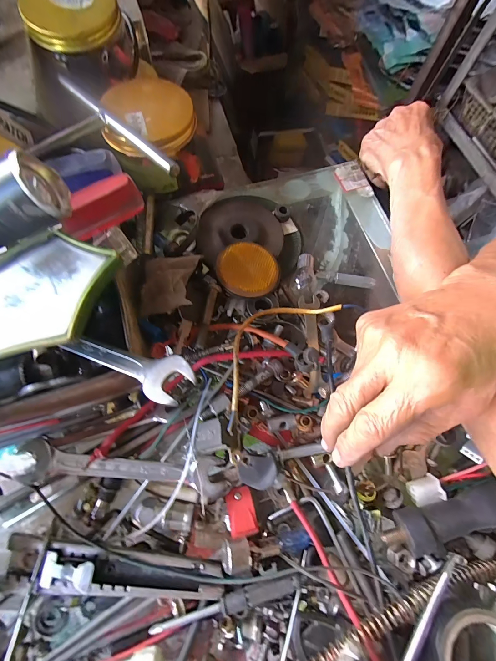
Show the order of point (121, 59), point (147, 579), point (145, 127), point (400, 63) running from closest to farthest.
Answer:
point (147, 579), point (145, 127), point (121, 59), point (400, 63)

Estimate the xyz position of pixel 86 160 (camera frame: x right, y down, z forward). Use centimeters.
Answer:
(-11.3, -11.6, 20.2)

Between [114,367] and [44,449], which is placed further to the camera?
[44,449]

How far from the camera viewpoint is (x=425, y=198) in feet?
0.89

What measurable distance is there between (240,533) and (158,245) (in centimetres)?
25.0

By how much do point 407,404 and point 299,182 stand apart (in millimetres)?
267

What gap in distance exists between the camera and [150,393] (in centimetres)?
16.0

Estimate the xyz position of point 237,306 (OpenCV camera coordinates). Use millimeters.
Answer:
(-9, -19, 241)

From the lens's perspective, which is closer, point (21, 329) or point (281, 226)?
point (21, 329)

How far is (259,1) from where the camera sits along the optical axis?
4.413ft

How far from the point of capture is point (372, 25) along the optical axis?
825 millimetres

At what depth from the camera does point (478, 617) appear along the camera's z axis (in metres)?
0.15

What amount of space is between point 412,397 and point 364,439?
0.04 meters

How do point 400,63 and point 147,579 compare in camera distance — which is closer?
point 147,579

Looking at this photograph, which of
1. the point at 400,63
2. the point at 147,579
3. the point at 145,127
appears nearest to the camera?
the point at 147,579

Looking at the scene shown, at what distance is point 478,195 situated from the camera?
2.687 ft

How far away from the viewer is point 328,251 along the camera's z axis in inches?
11.47

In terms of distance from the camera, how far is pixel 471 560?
0.624 feet

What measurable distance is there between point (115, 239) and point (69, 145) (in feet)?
0.38

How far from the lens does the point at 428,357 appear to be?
0.14 m

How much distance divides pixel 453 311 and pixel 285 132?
4.401 ft

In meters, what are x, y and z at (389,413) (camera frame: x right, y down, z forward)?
(0.075, 0.045, 0.149)

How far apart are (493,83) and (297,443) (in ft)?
3.18
